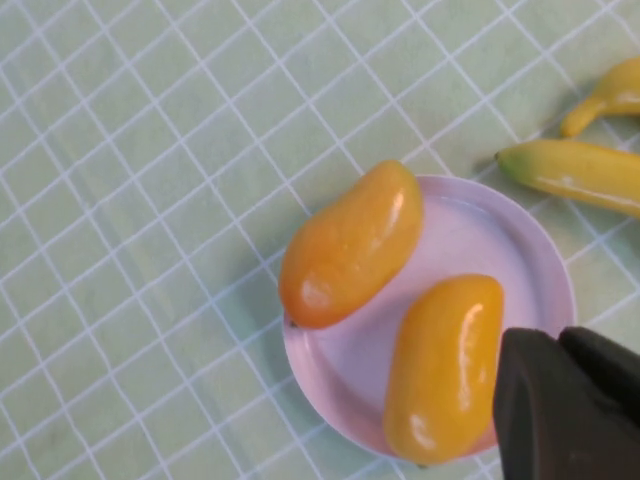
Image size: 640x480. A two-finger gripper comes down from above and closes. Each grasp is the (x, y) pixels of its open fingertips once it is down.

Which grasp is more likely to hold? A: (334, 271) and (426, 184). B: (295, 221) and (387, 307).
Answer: B

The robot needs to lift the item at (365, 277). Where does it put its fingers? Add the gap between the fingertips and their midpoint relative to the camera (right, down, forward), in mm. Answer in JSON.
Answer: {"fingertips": [[313, 203], [397, 298]], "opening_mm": 85, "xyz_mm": [25, 1, 397]}

